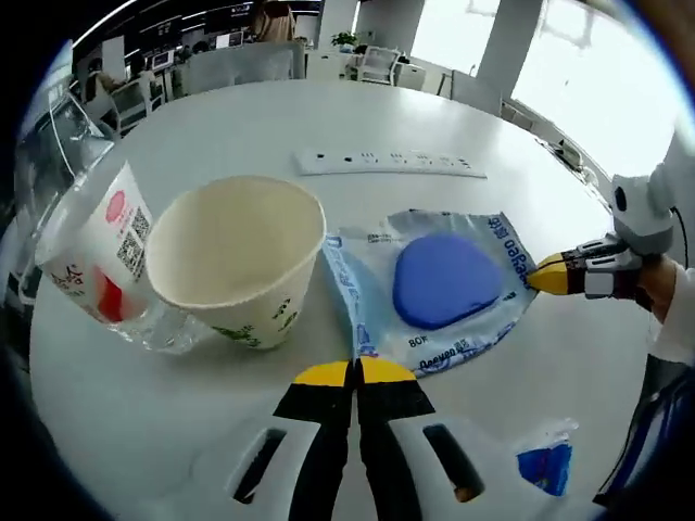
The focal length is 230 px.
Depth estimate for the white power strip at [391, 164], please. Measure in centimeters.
27.1

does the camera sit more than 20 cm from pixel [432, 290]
no

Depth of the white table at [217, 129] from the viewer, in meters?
0.290

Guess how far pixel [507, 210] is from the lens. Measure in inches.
10.4

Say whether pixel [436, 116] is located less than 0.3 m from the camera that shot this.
no

